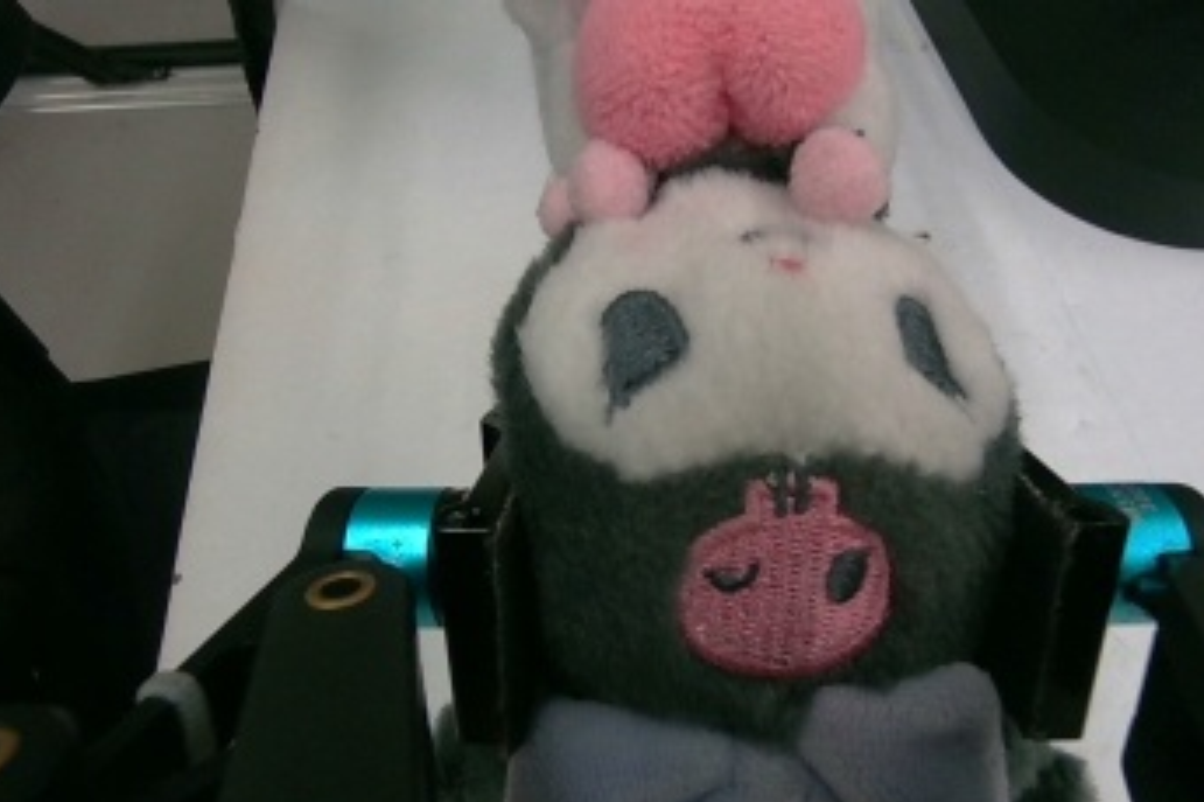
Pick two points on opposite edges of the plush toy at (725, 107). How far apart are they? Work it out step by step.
Physical size ~ 3.3 cm
Opposite edges: (545, 116), (895, 100)
Size in pixels = sqrt((895 - 545)**2 + (116 - 100)**2) = 350 px
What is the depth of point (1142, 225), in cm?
27.3
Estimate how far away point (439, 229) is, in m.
0.289
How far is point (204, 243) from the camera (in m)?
1.181
